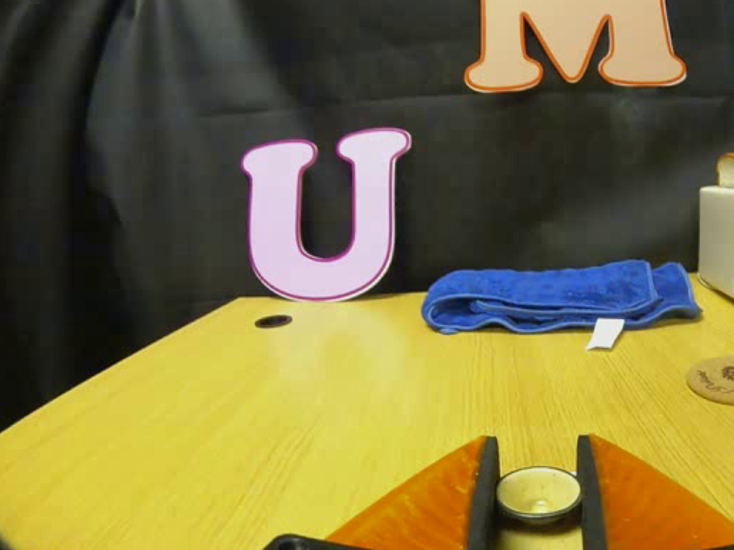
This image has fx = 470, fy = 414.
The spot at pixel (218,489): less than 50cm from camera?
Yes.
